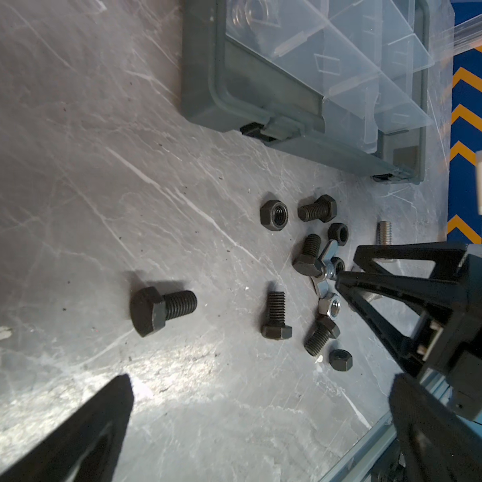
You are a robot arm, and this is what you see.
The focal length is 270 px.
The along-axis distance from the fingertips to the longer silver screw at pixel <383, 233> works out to 0.251 m.
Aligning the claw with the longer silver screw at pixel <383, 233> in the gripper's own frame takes 0.161 m to the right and 0.066 m down.
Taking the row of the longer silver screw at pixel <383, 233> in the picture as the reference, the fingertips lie below it.
